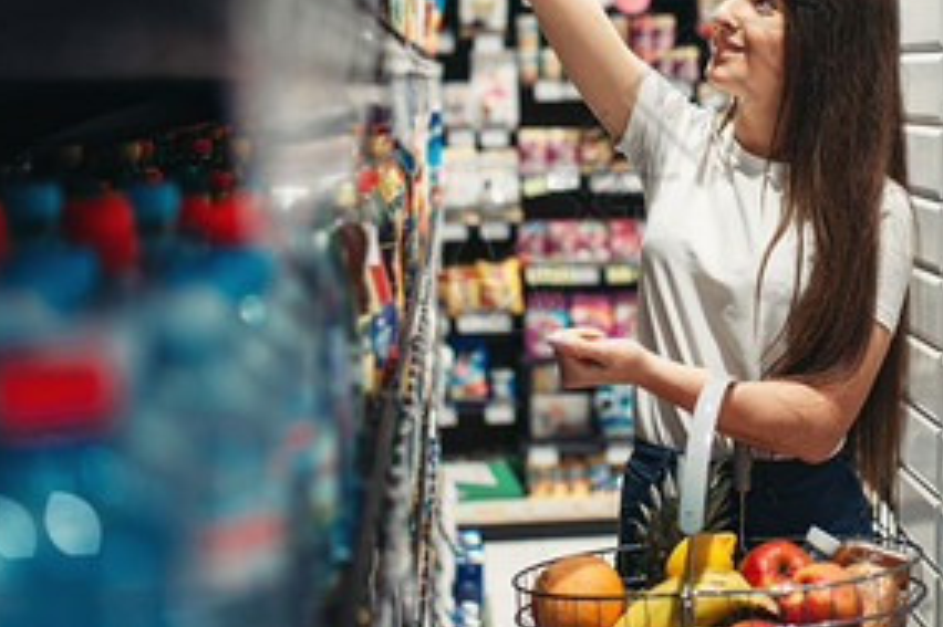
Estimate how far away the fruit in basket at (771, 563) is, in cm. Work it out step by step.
Endpoints: (750, 584), (800, 545)
True span ≈ 6.7 cm
Span in pixels = √((800 - 750)² + (584 - 545)²) = 63 px
Focal length ≈ 1310 px
Depth = focal length · true span / span in pixels = 1310 · 6.7 / 63 = 139.3 cm
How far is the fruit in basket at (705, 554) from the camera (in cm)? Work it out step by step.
Endpoints: (667, 558), (735, 552)
True span ≈ 7.3 cm
Span in pixels = √((735 - 667)² + (558 - 552)²) = 68 px
Depth = focal length · true span / span in pixels = 1310 · 7.3 / 68 = 140.6 cm
